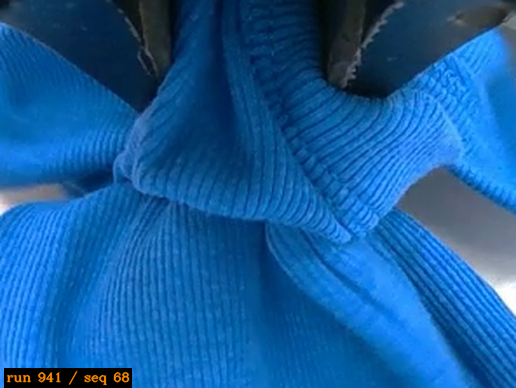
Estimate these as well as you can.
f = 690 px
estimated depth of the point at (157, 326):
125 mm
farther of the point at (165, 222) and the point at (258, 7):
The point at (165, 222)
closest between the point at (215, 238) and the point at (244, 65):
The point at (244, 65)
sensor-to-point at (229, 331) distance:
127 mm
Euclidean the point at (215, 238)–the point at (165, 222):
10 mm
